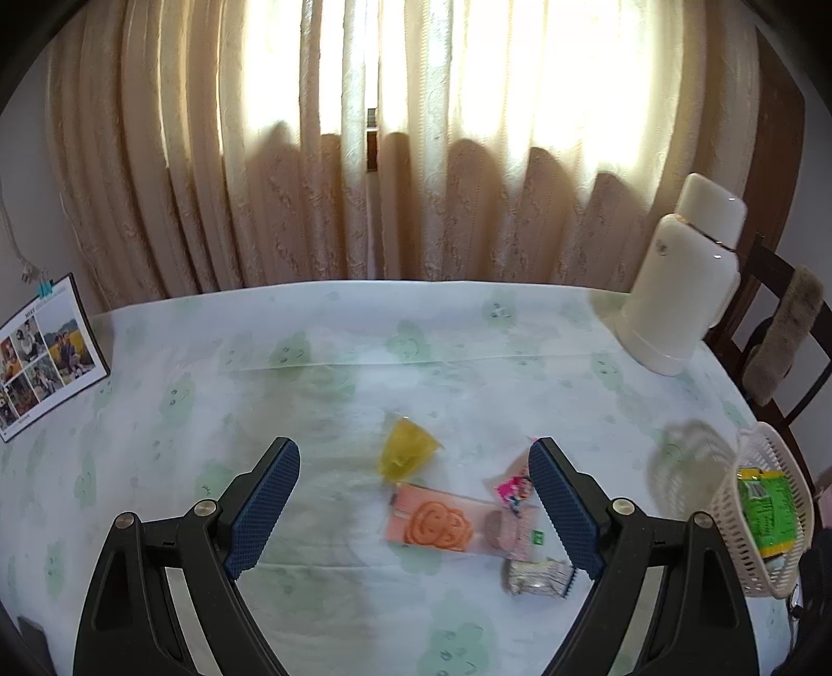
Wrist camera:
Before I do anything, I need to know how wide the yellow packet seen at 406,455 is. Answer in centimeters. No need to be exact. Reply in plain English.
The physical width of the yellow packet seen at 406,455 comes out to 3 centimeters.
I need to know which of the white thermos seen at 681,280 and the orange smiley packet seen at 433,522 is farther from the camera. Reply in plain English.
Seen from the camera, of the white thermos seen at 681,280 and the orange smiley packet seen at 433,522 the further one is the white thermos.
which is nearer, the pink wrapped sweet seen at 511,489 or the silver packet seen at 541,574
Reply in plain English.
For the pink wrapped sweet seen at 511,489 versus the silver packet seen at 541,574, closer to the camera is the silver packet.
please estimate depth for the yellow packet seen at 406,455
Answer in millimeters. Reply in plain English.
Along the camera's viewing axis, the yellow packet seen at 406,455 is 221 millimeters out.
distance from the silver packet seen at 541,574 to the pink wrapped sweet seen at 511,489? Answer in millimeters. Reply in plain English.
Straight-line distance, the silver packet seen at 541,574 to the pink wrapped sweet seen at 511,489: 70 millimeters.
